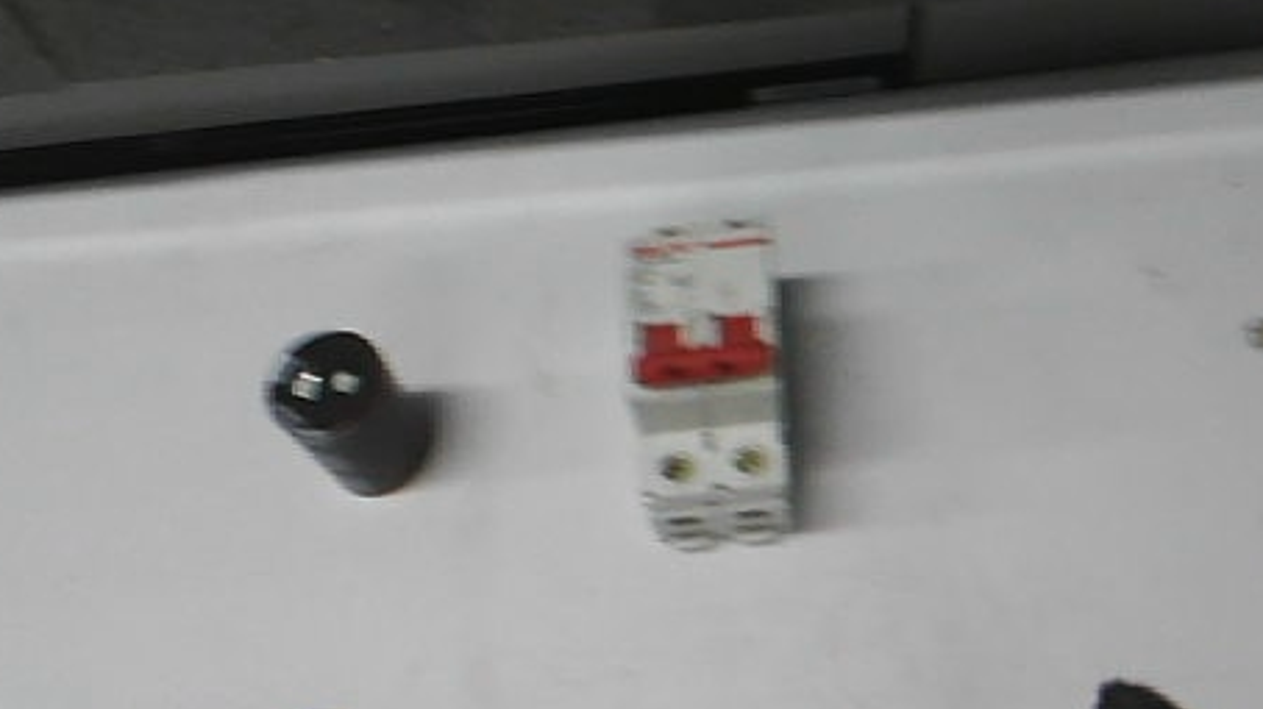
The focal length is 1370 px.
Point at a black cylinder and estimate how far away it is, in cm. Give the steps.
Location: (335, 396)
Opposite edges: (311, 451), (390, 373)
Span in pixels = √((390 - 311)² + (451 - 373)²) = 111 px
Physical span ≈ 2.8 cm
Distance = focal length × physical span / span in pixels = 1370 × 2.8 / 111 = 34.6 cm
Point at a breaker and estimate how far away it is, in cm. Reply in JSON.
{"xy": [705, 365], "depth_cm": 30.5}
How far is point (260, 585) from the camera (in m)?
0.37
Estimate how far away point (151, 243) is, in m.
0.41
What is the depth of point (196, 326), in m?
0.40
